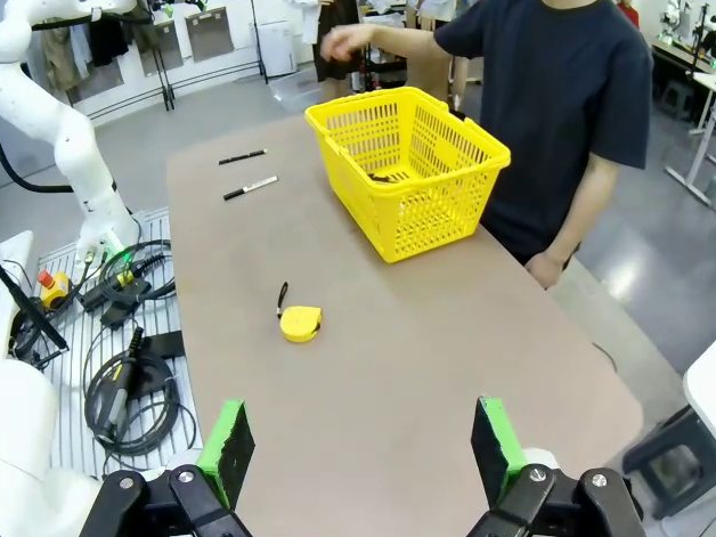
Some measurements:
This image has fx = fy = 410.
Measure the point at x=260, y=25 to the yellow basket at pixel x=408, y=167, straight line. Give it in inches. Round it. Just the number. 135
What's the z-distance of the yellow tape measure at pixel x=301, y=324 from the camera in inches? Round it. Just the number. 25
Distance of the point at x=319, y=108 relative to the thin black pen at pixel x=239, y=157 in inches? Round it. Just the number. 14
